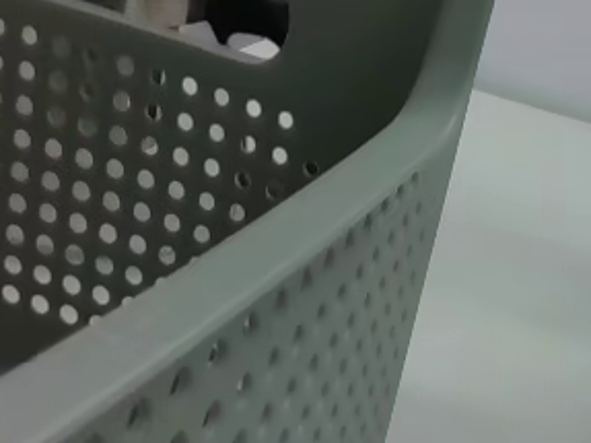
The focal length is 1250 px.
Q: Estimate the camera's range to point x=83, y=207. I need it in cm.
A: approximately 37.9cm
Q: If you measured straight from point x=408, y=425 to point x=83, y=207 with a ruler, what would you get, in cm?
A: approximately 14.0cm
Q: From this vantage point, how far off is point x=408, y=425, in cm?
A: approximately 44.0cm
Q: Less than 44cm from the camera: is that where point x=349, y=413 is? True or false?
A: true
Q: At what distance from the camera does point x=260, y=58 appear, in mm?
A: approximately 344mm
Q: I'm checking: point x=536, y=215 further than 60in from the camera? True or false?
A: false
